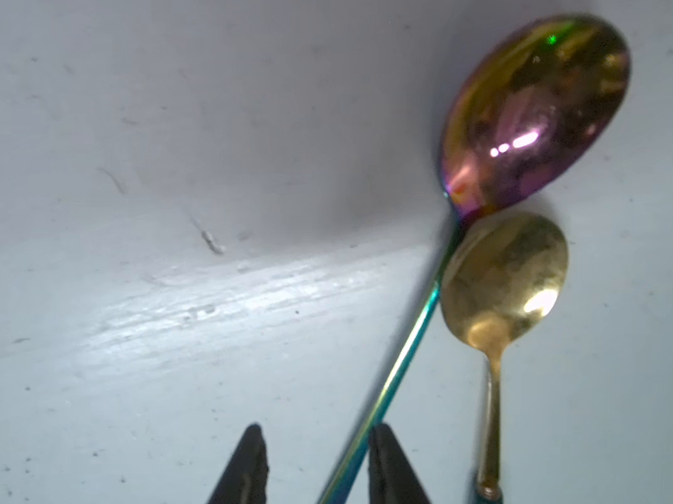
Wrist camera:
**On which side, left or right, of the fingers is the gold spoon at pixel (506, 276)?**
Right.

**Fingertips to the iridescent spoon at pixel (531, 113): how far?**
8.9 centimetres.

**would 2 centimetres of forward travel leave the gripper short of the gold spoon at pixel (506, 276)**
Yes.

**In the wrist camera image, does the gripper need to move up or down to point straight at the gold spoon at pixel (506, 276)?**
Up.

